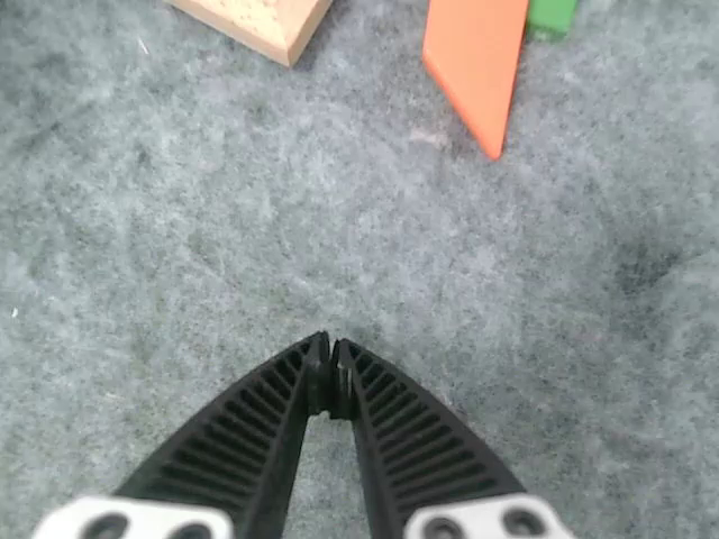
The real-world distance between the spot at column 606, row 100 and the orange parallelogram at column 478, row 62 is approximately 4 centimetres.
The estimated distance from the spot at column 536, row 486 to the spot at column 281, row 293 is 10 centimetres.
Taking depth into account, the spot at column 52, row 165 and the spot at column 697, row 103 are 20 centimetres apart.
From the lens, the orange parallelogram at column 478, row 62 is about 15 centimetres away.
Relative to the camera, the spot at column 606, row 100 sits at a depth of 16 centimetres.
The depth of the spot at column 697, row 103 is 16 centimetres.
